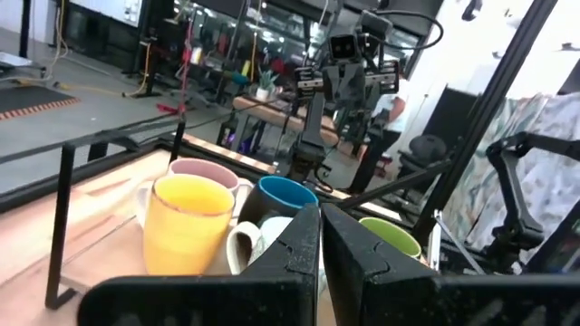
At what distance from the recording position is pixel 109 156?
1.984 ft

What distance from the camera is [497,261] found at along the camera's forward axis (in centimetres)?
81.0

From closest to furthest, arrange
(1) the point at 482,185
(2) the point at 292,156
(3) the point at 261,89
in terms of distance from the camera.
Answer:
(2) the point at 292,156, (3) the point at 261,89, (1) the point at 482,185

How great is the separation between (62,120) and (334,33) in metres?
3.154

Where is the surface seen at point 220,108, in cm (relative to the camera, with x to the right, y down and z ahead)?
(-118.4, -94.8, 481.5)

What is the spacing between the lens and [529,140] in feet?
2.732

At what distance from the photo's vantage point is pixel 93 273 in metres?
0.297

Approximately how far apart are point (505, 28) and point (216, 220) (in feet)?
16.173

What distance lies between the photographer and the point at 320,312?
1.222 feet

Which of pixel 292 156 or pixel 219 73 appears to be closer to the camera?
pixel 292 156

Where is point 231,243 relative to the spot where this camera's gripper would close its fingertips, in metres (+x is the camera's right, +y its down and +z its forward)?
(-0.077, 0.065, 0.209)

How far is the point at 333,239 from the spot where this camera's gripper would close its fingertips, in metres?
0.026

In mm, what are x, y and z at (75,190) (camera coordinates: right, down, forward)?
(-362, 41, 485)

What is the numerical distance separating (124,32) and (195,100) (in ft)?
5.102

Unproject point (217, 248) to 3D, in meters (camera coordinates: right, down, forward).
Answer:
(-0.082, 0.091, 0.321)

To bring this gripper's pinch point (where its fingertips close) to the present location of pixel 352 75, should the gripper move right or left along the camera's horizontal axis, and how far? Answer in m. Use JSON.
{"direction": "right", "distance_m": 0.089}

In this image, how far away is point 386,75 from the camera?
50.2 centimetres

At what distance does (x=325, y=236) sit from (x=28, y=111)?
350.5 cm

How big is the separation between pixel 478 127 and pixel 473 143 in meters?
0.041

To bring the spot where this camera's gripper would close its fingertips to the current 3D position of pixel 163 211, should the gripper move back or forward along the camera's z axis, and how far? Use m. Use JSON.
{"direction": "forward", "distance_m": 0.164}

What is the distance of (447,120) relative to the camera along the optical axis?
382.9 centimetres

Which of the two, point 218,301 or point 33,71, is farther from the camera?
point 33,71

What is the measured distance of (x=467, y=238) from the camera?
3057mm

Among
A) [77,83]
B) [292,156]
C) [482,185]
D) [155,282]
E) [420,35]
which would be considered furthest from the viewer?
[420,35]

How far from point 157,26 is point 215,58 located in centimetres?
84.6

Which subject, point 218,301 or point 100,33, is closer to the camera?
point 218,301

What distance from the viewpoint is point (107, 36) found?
4692mm
